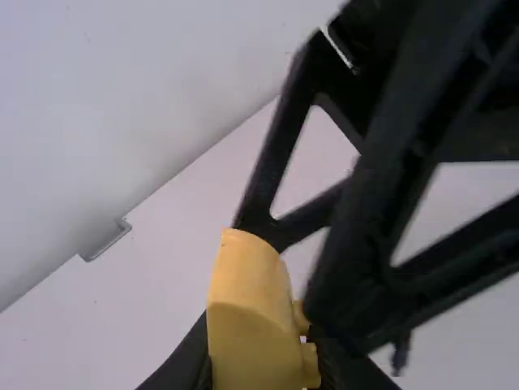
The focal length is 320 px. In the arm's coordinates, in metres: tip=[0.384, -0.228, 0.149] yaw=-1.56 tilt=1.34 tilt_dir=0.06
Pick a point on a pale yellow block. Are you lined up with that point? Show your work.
Pale yellow block: at (252, 318)
Going straight down, the gripper lands at: (268, 313)
Error right in the picture ≈ 0.003 m
Error up in the picture ≈ -0.018 m
Picture right, in the arm's axes = (cos(yaw), sin(yaw)) = (cos(-1.56), sin(-1.56)) = (0.011, -1.000)
Picture up, in the arm's axes = (-sin(yaw), cos(yaw)) = (1.000, 0.011)
Move = error right · picture right + error up · picture up = 0.003 · (0.011, -1.000) + (-0.018) · (1.000, 0.011) = (-0.018, -0.003) m
New position = tip + move = (0.384, -0.228) + (-0.018, -0.003) = (0.366, -0.231) m
Distance to move = √((-0.018)² + (-0.003)²) = 0.018 m
Lined up (within 0.02 m)? 0.018 < 0.02, so yes
